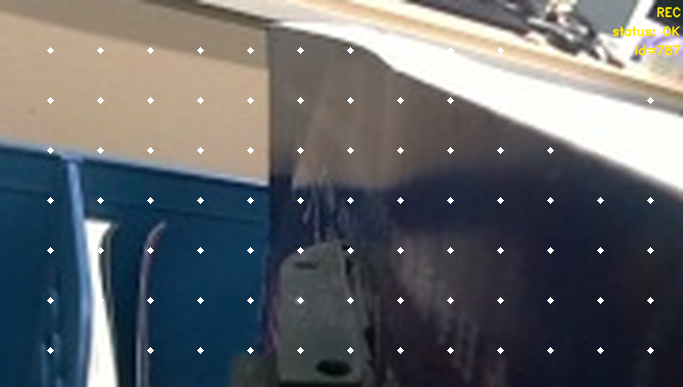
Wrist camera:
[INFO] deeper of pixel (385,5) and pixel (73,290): pixel (385,5)
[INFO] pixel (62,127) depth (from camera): 1.44 m
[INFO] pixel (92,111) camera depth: 1.44 m
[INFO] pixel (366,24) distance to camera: 1.52 m
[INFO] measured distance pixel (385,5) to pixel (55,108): 0.64 m
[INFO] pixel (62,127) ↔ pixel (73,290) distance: 1.34 m
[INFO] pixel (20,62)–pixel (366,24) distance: 0.60 m
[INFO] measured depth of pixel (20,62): 1.37 m
